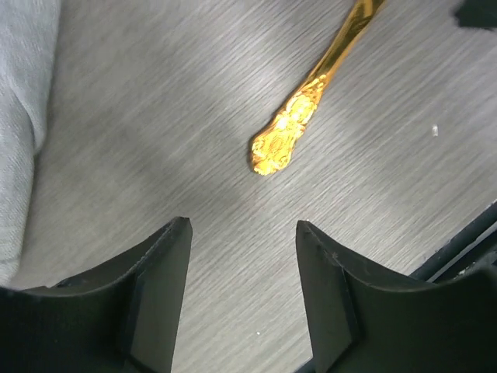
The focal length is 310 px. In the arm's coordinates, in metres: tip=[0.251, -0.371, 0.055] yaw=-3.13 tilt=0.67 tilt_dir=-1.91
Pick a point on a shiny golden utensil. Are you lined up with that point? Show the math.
Shiny golden utensil: at (273, 144)
Where the gripper would land if lowered straight down: (225, 201)
Offset right in the image ≈ 0.027 m
Offset up in the image ≈ 0.035 m
Image right, in the arm's axes = (cos(yaw), sin(yaw)) = (cos(-3.13), sin(-3.13)) = (-1.000, -0.012)
Image up, in the arm's axes = (-sin(yaw), cos(yaw)) = (0.012, -1.000)
Move = offset right × image right + offset up × image up = 0.027 × (-1.000, -0.012) + 0.035 × (0.012, -1.000) = (-0.027, -0.035) m
Target = tip + move = (0.251, -0.371) + (-0.027, -0.035) = (0.224, -0.406) m
Distance to move = √((-0.027)² + (-0.035)²) = 0.044 m
Lined up (within 0.02 m)? 0.044 ≥ 0.02, so no
